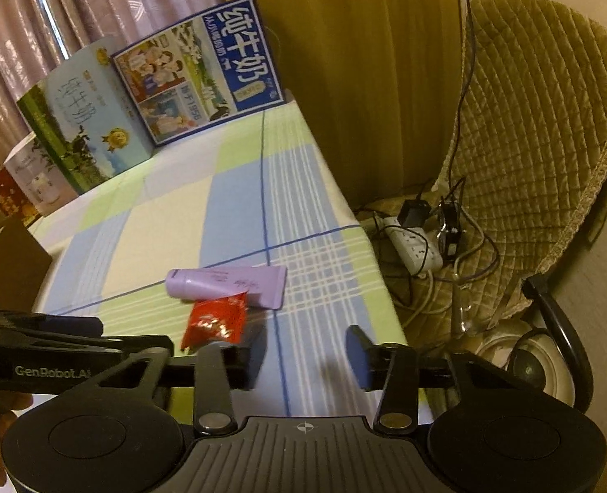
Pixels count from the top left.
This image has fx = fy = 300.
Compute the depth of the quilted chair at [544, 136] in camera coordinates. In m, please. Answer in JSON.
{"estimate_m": 0.384}
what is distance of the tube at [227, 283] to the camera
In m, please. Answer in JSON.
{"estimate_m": 0.260}
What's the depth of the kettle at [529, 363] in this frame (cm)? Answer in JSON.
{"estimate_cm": 24.7}
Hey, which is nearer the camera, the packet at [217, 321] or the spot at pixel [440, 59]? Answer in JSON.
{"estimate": "packet at [217, 321]"}
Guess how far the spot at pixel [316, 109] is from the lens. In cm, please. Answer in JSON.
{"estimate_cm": 65.4}
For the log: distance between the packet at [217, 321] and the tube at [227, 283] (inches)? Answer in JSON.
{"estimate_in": 1.7}
